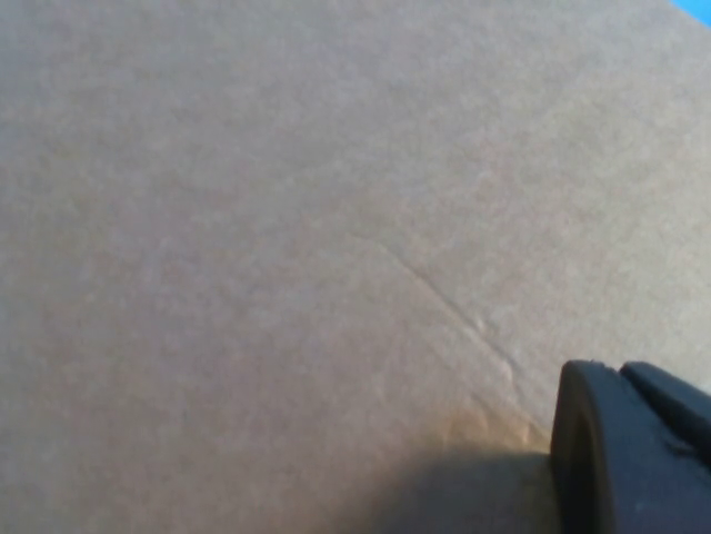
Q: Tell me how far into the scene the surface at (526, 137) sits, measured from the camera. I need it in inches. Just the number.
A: 7.4
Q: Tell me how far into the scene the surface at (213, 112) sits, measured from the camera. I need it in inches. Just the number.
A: 6.7
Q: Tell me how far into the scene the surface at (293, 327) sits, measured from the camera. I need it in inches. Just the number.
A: 5.5
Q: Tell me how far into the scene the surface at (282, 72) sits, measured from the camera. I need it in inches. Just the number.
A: 7.2
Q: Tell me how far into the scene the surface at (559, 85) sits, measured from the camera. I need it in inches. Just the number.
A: 8.0
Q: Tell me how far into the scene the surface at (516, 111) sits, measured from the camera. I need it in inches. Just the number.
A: 7.6
